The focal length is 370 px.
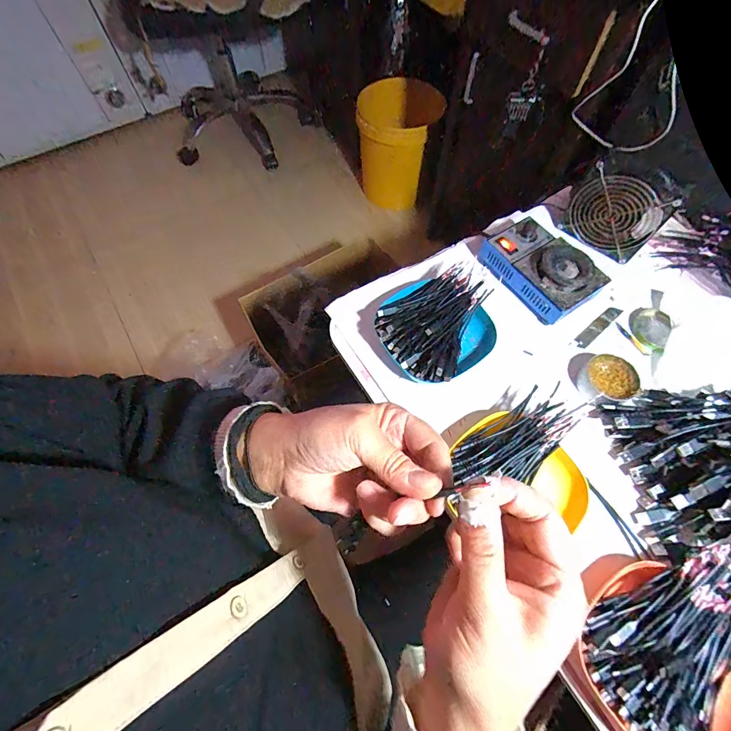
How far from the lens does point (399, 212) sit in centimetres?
140.9

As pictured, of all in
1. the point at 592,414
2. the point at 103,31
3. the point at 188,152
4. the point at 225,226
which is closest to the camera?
the point at 592,414

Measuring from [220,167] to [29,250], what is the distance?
74.8 centimetres

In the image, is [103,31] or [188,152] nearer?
[103,31]

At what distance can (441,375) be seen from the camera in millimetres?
444

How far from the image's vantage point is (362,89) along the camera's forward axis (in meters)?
1.146

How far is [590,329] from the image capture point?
50.8 cm

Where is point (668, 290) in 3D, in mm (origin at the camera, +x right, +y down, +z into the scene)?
(431, -106, 525)

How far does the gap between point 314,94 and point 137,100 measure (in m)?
0.696

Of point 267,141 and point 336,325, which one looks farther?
point 267,141

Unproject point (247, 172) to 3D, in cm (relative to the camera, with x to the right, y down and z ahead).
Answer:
(-46.8, -76.8, 146.6)

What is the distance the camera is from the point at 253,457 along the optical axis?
253mm

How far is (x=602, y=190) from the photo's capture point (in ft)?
1.684

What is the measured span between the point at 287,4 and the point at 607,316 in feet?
4.334

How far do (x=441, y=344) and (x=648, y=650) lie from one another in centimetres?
34.3

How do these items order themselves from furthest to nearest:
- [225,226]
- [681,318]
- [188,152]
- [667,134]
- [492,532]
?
[225,226] > [188,152] > [667,134] > [681,318] > [492,532]

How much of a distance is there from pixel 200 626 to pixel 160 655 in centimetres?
2.3

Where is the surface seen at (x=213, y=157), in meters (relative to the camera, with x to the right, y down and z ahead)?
(-0.588, -0.807, 1.428)

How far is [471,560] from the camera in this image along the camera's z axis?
0.600ft

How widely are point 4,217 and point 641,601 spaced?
6.297 ft

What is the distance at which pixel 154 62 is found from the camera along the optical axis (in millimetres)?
1286

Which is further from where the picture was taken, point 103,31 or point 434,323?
point 103,31

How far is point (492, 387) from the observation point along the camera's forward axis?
1.543 ft
